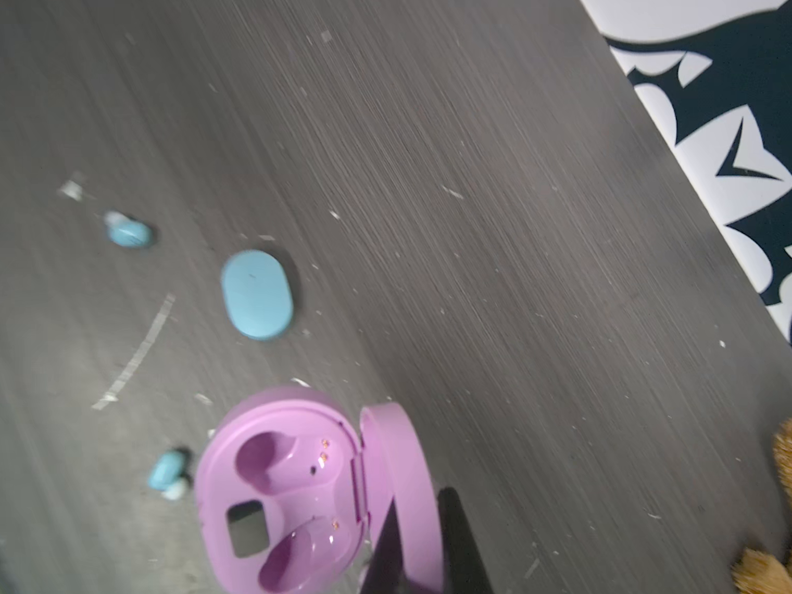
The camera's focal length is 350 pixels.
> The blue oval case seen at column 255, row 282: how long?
About 5.8 centimeters.
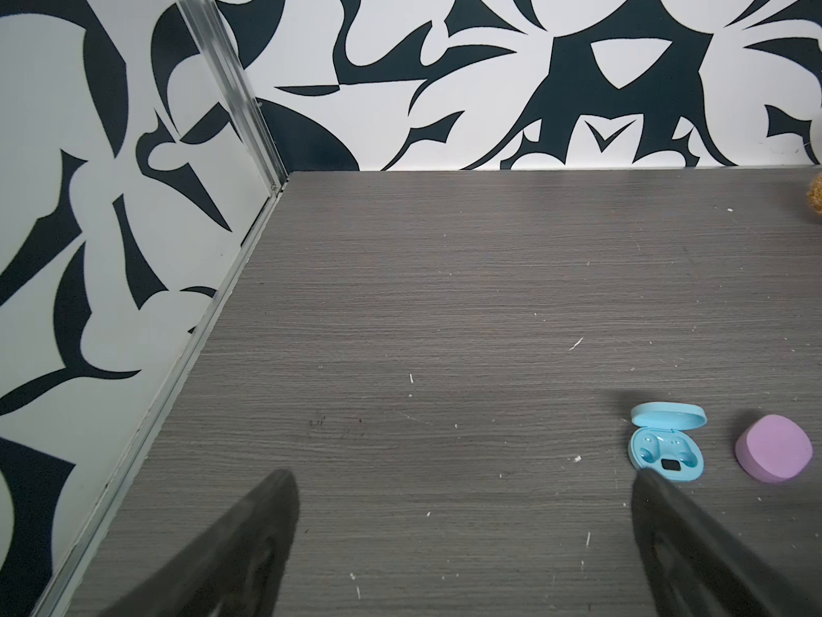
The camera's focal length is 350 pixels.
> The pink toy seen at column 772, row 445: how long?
About 6.0 centimeters.
